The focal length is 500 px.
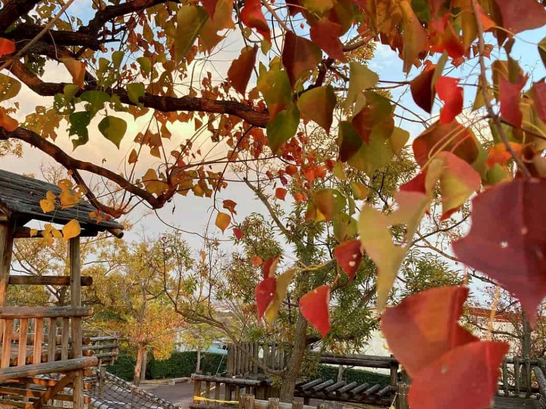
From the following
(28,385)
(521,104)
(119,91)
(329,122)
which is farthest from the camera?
(28,385)

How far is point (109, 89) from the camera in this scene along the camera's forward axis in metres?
2.87

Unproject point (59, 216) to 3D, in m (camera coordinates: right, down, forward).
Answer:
(-2.37, 0.13, 5.60)

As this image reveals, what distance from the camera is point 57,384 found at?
6043mm

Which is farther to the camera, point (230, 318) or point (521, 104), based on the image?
point (230, 318)

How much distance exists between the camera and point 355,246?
44cm

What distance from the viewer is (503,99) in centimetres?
33

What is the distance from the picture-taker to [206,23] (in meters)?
0.79

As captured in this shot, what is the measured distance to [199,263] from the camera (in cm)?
884

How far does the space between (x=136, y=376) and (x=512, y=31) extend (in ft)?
57.8

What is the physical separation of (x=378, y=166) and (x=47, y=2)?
4.90 meters

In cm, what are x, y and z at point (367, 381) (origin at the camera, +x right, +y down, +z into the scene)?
(272, 510, 1426)

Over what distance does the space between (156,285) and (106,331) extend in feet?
7.23

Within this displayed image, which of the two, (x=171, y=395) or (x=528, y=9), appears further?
(x=171, y=395)

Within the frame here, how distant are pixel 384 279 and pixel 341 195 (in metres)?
0.90

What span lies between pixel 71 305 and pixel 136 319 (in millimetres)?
11092

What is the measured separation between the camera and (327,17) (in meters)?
0.74

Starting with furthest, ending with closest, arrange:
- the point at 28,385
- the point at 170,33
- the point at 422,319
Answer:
the point at 28,385 → the point at 170,33 → the point at 422,319

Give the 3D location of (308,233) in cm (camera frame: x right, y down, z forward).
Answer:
(51, 42, 721)

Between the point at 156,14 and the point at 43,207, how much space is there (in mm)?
1820

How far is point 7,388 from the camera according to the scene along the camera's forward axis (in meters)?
6.86

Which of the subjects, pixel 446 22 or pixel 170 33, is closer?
pixel 446 22

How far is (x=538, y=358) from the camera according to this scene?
8129mm
